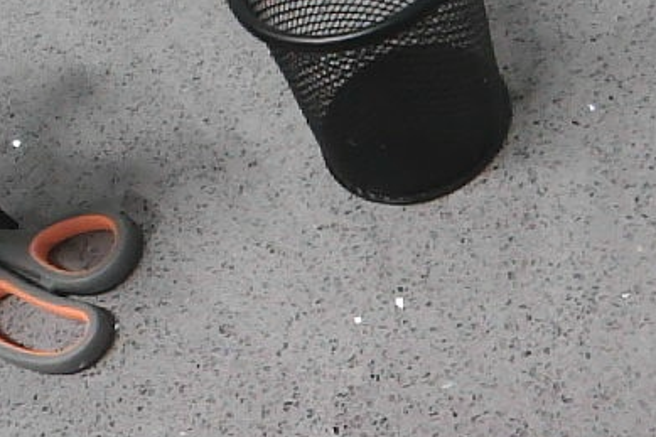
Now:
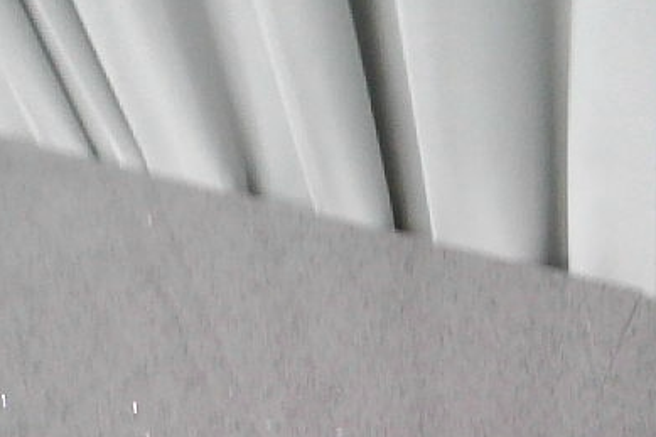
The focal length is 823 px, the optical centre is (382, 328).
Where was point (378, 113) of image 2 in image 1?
out of view
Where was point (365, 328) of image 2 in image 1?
out of view
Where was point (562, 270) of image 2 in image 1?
out of view
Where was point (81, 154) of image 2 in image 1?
out of view
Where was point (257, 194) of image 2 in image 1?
out of view
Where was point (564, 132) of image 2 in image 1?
out of view
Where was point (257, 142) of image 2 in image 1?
out of view
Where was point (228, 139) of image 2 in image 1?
out of view
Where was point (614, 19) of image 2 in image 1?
out of view
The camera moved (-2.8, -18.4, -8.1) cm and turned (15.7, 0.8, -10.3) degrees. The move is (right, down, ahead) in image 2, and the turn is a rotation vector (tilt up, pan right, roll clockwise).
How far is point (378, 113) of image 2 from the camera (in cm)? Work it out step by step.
Match in image 1: out of view, so can't triangulate
Depth ≈ 65.4 cm
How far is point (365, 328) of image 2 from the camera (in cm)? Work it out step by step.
Match in image 1: out of view, so can't triangulate
Depth ≈ 64.0 cm
